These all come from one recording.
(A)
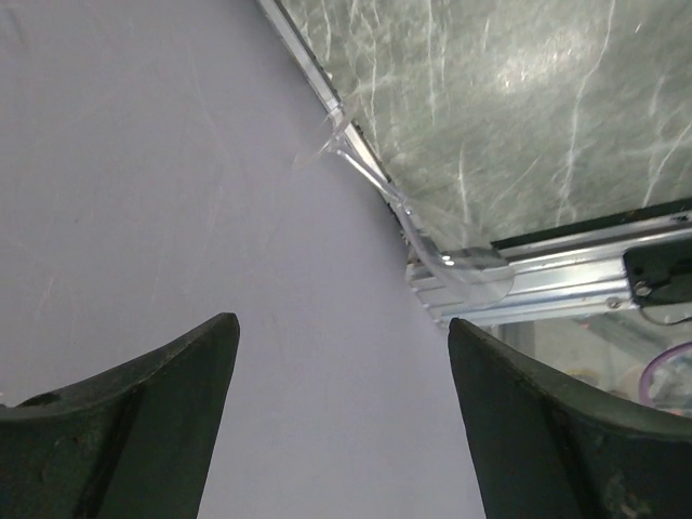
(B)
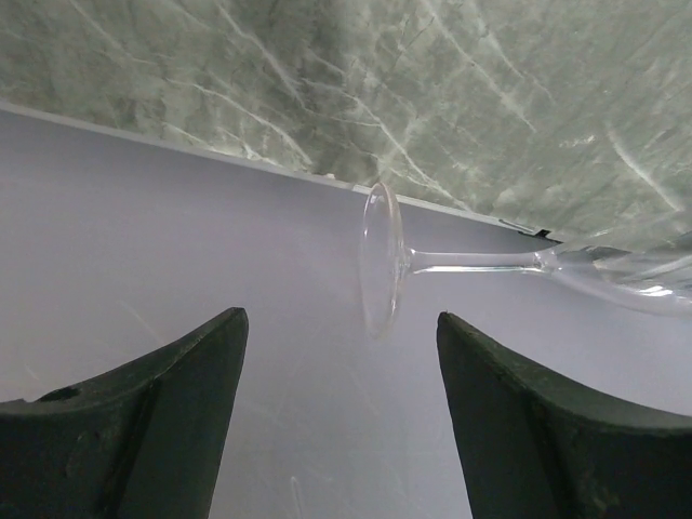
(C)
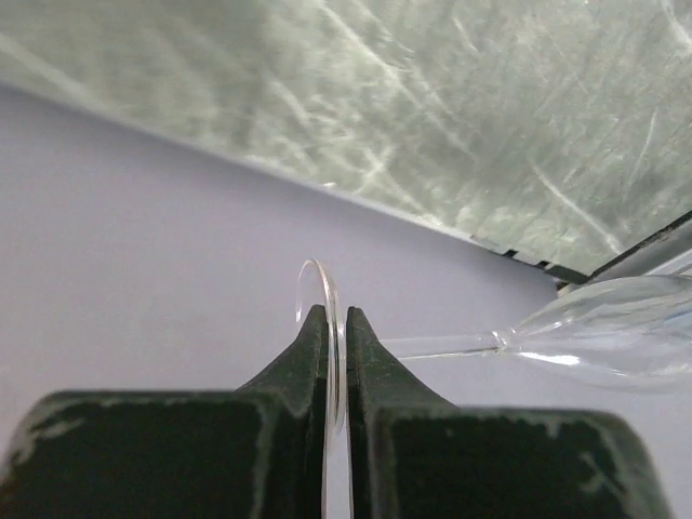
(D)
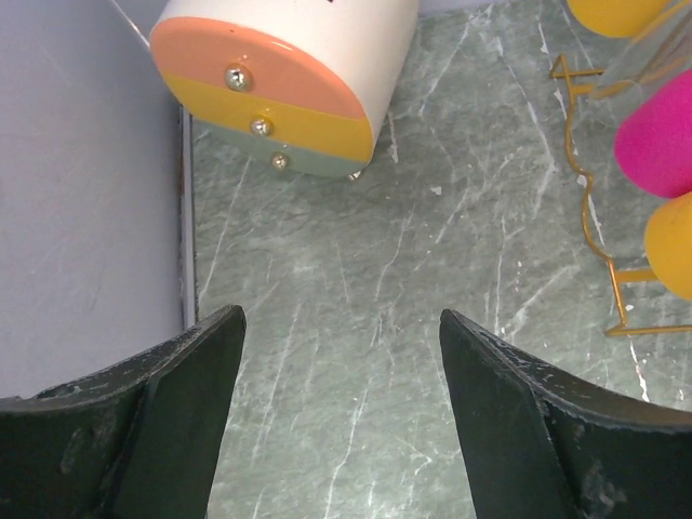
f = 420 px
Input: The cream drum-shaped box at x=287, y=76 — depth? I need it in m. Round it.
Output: around 0.35 m
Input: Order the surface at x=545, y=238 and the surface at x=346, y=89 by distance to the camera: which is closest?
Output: the surface at x=346, y=89
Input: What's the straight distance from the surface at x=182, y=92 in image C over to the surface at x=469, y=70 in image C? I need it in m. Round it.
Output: around 0.14 m
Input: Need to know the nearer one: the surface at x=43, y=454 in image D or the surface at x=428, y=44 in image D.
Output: the surface at x=43, y=454 in image D
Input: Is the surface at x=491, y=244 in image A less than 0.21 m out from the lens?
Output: nope
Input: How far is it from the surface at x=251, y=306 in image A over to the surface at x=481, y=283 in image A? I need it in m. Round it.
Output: around 0.26 m
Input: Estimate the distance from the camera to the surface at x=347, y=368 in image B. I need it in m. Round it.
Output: around 0.20 m
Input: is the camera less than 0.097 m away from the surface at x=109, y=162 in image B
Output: nope
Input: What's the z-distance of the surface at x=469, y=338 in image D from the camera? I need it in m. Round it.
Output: around 0.12 m
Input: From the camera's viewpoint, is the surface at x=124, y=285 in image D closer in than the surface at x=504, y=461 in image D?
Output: nope
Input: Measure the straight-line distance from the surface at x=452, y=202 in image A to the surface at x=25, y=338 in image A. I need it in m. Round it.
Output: around 0.31 m
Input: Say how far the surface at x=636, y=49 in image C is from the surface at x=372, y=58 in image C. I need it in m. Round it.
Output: around 0.11 m
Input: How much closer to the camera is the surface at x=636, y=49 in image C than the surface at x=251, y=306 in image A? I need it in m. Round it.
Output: 0.09 m
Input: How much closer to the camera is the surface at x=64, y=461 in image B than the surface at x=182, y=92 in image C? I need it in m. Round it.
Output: 0.16 m
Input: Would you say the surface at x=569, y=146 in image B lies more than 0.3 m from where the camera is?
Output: nope
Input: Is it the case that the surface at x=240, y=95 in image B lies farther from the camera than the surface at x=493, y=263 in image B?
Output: nope
